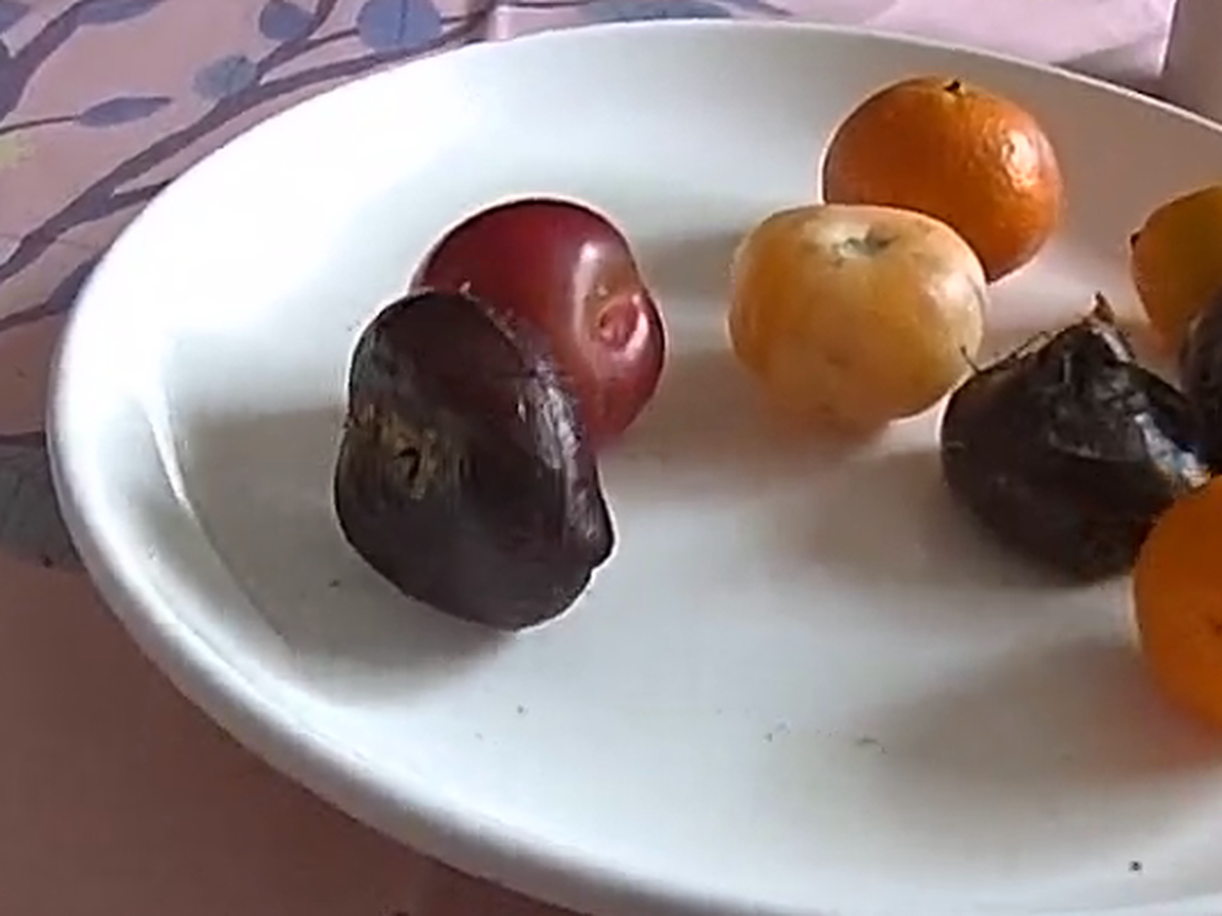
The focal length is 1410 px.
width (the dark wrinkled fruit at (x=464, y=476)):
3.5 cm
distance from the white plate at (x=807, y=722) to the dark wrinkled fruit at (x=464, y=476):
5.5 cm
depth at the dark wrinkled fruit at (x=464, y=476):
17.2 cm
